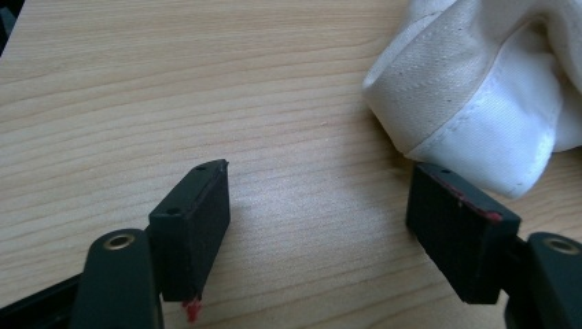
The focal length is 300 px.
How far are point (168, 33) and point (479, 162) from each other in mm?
155

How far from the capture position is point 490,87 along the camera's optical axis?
3.41 inches

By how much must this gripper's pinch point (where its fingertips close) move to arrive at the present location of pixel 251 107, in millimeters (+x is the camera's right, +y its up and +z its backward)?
(-27, 33, -20)

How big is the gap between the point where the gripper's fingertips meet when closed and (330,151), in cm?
1.8

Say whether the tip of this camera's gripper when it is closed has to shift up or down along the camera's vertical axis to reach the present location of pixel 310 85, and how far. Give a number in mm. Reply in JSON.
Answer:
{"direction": "up", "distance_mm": 45}

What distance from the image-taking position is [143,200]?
0.111 m

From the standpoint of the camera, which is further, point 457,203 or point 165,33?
point 165,33

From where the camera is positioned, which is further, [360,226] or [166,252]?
[360,226]

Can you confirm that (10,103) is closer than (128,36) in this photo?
Yes

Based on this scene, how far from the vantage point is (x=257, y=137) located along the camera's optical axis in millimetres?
126

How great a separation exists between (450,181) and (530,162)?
0.107 ft

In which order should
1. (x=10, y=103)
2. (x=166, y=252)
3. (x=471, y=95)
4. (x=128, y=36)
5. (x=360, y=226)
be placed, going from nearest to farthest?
(x=166, y=252) < (x=471, y=95) < (x=360, y=226) < (x=10, y=103) < (x=128, y=36)

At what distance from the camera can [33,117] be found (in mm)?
129

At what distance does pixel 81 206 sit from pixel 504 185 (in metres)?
0.146

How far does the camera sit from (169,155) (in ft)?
0.397

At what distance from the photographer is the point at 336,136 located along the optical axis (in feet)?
0.420

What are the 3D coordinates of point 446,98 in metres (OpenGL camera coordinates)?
(0.046, 0.020, -0.088)

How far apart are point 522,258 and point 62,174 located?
5.86 inches

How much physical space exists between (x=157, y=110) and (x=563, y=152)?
178mm

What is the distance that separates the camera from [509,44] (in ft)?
0.302

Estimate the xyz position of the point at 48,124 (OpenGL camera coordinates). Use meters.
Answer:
(-0.104, 0.018, -0.127)

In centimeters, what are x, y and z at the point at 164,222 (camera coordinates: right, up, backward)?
(-2.7, -1.2, -6.3)

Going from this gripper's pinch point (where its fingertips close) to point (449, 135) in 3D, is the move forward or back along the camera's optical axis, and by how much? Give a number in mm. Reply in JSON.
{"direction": "back", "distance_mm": 23}

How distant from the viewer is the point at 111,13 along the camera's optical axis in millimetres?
164

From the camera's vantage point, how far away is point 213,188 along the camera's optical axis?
78mm

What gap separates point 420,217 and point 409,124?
30 millimetres

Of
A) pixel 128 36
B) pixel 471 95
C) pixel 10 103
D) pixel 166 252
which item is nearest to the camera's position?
pixel 166 252
